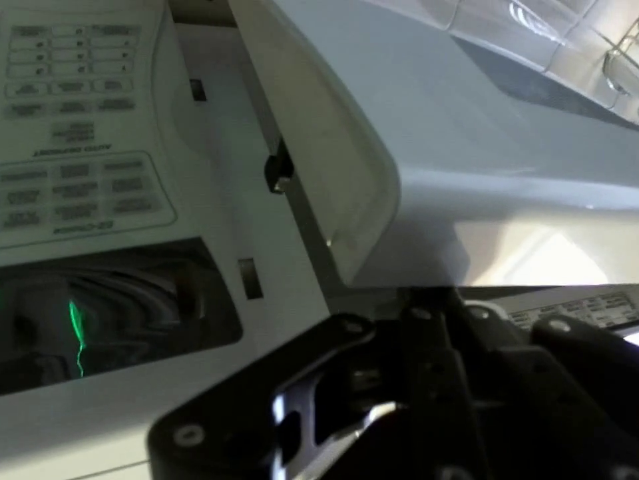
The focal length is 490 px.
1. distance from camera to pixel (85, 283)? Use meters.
0.172 meters
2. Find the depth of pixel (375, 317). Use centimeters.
22.9 centimeters
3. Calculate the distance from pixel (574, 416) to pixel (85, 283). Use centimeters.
15.5 centimeters
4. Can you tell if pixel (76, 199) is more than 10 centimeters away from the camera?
Yes
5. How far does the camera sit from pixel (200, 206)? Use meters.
0.205 meters
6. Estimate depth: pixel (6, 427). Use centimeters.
14.1 centimeters
